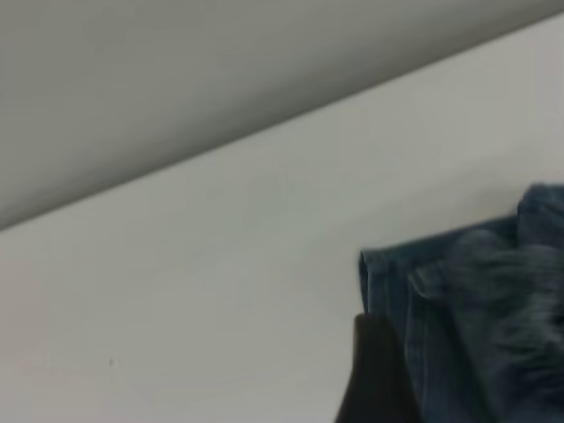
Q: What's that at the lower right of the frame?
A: Dark blue-grey fabric, exact item unclear
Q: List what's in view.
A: A pale flat surface, a grey area behind it, dark blue-grey fabric and a blurry dark shape at the bottom edge.
Q: Kindly provide the distance between point (126, 5) and the grey wall at (164, 80). Tell me briefly.
A: 83 millimeters or so.
Q: What distance separates point (296, 237) from the camera? Tell me briefly.
A: Somewhere near 479 millimeters.
Q: What's the distance to point (185, 409) from the camera position? Tell me briefly.
A: Close to 423 millimeters.
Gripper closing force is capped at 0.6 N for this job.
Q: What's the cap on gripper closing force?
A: 0.6 N
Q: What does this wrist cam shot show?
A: A tilted view of a plain pale surface with dark blue-grey fabric at the lower right, a blurry dark shape at the bottom edge and a grey band across the top.
Q: Which is closer: point (126, 5), point (175, 257)? Tell me briefly.
A: Going with point (126, 5).
